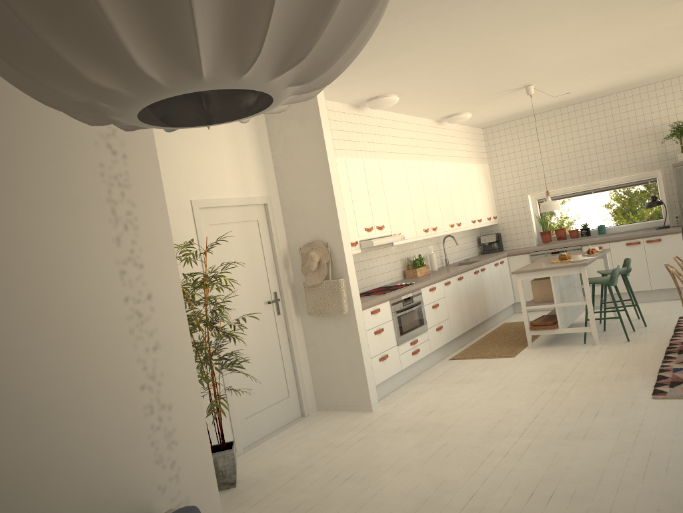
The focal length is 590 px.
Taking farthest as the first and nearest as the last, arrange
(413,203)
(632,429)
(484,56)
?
(413,203) → (484,56) → (632,429)

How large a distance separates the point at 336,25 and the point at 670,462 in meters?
3.49

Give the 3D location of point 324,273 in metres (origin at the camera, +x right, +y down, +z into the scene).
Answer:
(-0.15, 0.19, 5.21)

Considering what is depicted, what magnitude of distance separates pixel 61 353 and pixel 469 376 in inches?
182

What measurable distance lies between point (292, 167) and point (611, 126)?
5343 millimetres

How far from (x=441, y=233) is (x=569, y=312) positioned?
181 centimetres

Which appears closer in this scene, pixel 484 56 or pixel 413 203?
pixel 484 56

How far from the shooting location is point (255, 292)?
511cm

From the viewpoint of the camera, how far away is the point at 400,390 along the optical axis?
18.8ft

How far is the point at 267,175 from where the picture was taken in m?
5.40

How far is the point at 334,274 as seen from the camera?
17.2 feet

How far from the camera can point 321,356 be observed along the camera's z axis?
17.8 ft

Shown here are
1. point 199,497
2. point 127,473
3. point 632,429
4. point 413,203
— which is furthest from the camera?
point 413,203

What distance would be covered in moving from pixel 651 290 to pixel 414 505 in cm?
601

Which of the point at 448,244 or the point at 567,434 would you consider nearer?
the point at 567,434

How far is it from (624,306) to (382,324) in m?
2.78

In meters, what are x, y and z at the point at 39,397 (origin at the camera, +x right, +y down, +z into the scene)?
(-0.87, 0.42, 1.70)

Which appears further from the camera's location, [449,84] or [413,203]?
[413,203]

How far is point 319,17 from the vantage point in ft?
1.84

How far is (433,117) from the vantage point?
768cm

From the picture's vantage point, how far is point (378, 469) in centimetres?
386

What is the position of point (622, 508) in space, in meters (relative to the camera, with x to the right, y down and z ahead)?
(1.36, 1.24, 2.86)

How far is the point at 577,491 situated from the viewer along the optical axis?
3.11 metres
